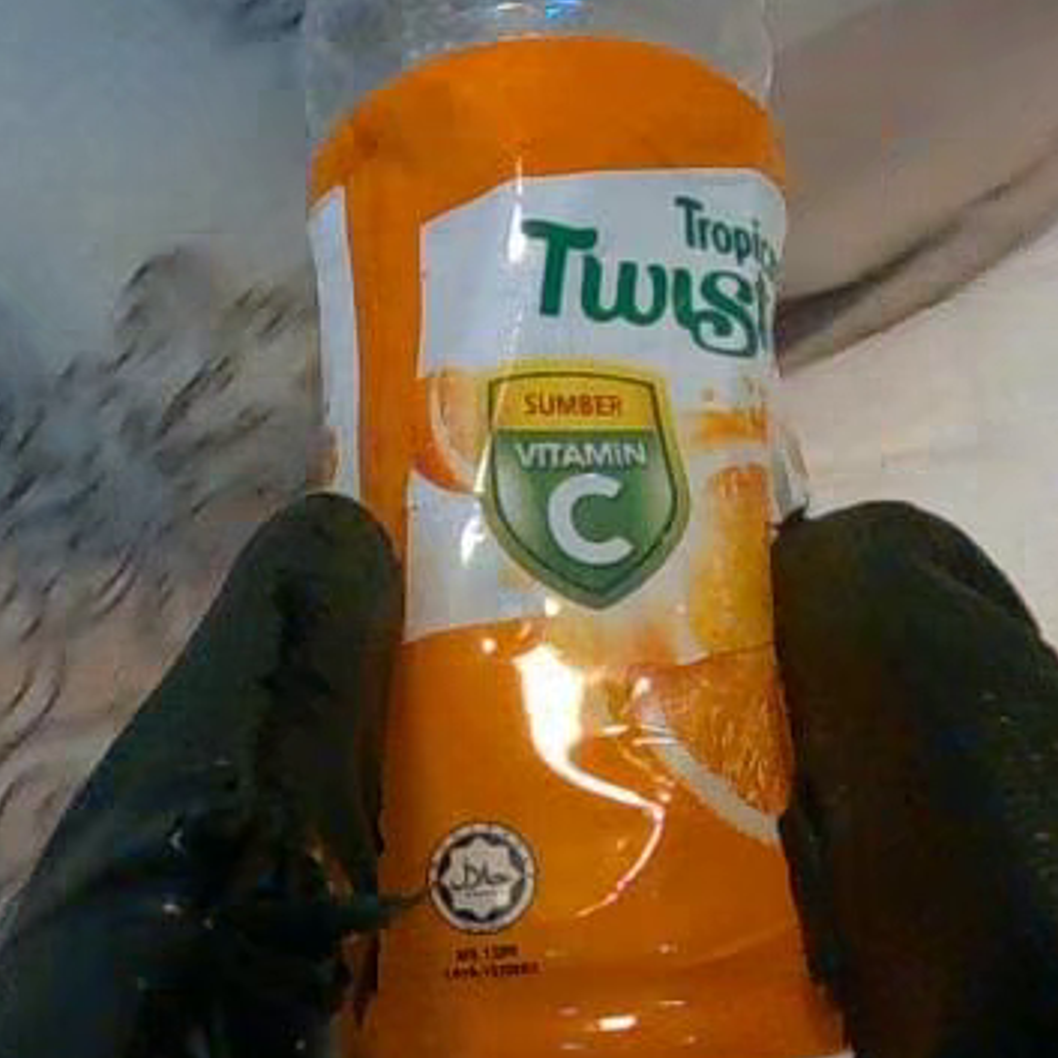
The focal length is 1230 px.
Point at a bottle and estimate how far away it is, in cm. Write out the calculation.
Position in the image: (546, 181)
Opposite edges: (336, 487), (791, 462)
Span in pixels = √((791 − 336)² + (487 − 462)²) = 456 px
True span ≈ 4.2 cm
Distance from the camera = focal length × true span ÷ span in pixels = 1230 × 4.2 ÷ 456 = 11.3 cm
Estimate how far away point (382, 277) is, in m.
0.12
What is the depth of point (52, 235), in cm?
25.4
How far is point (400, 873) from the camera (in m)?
0.09
